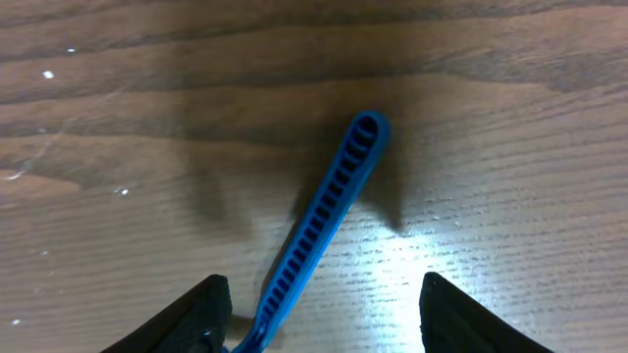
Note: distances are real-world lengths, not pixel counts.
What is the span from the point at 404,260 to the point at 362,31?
0.261ft

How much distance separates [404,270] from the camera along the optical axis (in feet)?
0.387

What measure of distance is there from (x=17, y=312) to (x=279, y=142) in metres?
0.142

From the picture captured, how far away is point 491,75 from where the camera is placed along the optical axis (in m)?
0.096

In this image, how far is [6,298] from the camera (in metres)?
0.137

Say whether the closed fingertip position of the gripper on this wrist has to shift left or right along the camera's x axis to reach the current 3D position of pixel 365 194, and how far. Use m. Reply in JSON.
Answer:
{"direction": "right", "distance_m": 0.018}

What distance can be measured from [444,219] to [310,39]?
0.075 m

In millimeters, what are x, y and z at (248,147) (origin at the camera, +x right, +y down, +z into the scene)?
(-23, -10, 108)

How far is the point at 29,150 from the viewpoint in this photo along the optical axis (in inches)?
4.52

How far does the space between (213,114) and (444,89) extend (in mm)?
74

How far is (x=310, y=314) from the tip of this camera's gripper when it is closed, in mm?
38

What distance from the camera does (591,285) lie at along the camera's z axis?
11.5cm

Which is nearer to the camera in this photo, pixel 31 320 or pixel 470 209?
pixel 470 209

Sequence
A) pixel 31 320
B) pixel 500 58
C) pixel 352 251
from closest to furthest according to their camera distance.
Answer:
pixel 500 58, pixel 352 251, pixel 31 320

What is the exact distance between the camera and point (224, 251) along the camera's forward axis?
0.399 ft

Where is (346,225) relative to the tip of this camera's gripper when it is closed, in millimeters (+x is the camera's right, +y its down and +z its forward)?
(12, -17, 19)

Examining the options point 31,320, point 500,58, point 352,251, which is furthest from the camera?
point 31,320

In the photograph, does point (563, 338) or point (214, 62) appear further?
point (563, 338)

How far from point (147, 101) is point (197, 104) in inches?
0.68

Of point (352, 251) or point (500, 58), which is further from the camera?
point (352, 251)

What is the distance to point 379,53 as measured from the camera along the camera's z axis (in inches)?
3.80

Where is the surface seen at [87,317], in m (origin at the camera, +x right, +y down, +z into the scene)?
(-0.099, 0.061, 0.137)

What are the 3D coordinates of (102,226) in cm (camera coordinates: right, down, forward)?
(-8.3, 1.9, 12.2)

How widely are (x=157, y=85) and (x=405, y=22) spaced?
0.266 feet

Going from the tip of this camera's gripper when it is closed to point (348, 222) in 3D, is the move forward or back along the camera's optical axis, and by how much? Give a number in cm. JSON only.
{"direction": "forward", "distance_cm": 1.9}

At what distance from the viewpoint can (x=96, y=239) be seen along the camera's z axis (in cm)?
12.4

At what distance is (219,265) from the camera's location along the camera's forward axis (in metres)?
0.124
